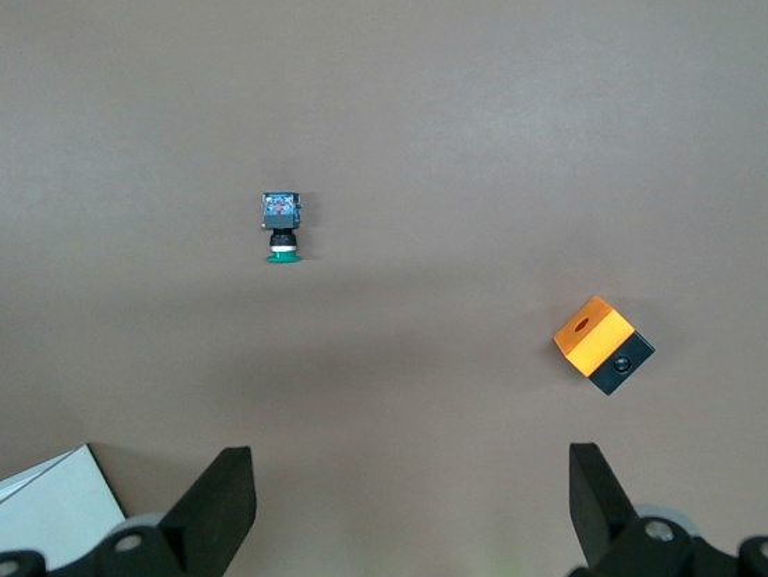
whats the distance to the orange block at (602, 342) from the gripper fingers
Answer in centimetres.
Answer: 43.2 centimetres
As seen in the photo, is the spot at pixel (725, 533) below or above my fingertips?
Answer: below
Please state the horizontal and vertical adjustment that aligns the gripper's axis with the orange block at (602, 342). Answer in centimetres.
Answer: right: 17.5 centimetres, then down: 7.4 centimetres
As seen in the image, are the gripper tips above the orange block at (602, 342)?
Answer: no
